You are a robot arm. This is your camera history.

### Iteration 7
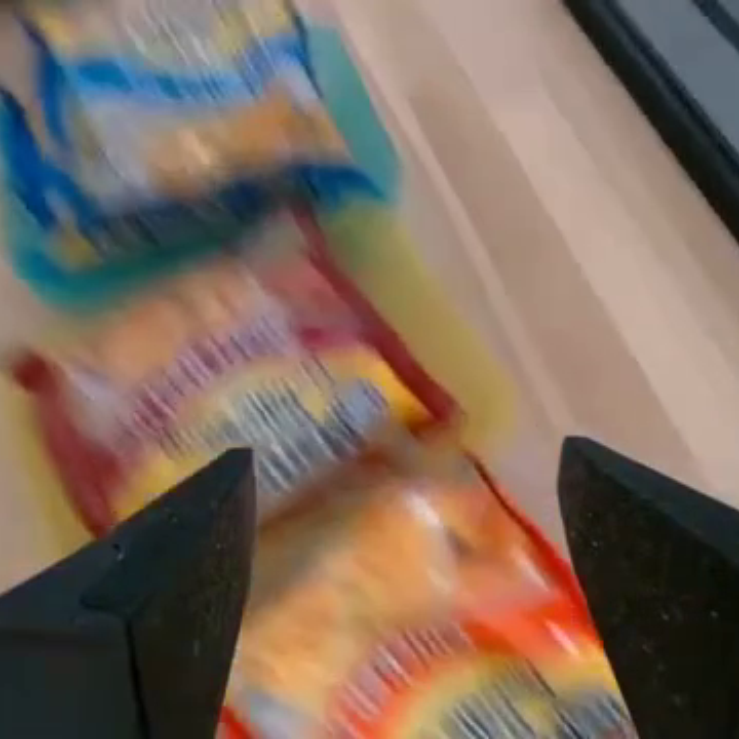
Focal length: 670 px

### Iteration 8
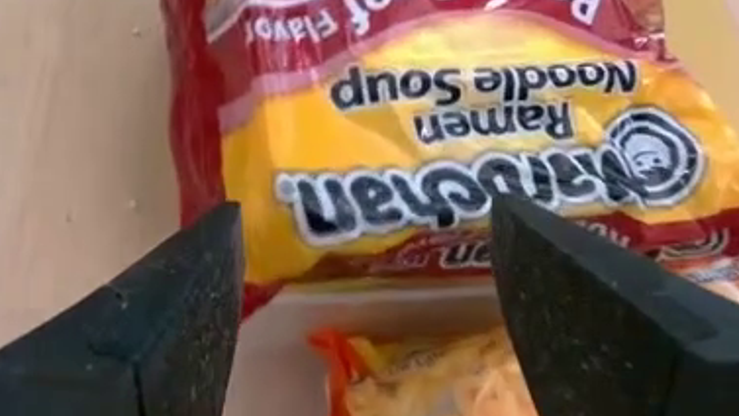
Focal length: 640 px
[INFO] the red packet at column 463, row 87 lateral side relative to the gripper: right
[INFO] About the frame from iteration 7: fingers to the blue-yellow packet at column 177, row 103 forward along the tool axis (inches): 7.8
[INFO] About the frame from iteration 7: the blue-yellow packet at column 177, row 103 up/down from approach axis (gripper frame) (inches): up 2.4
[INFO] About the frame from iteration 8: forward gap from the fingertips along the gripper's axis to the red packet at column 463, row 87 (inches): 1.1
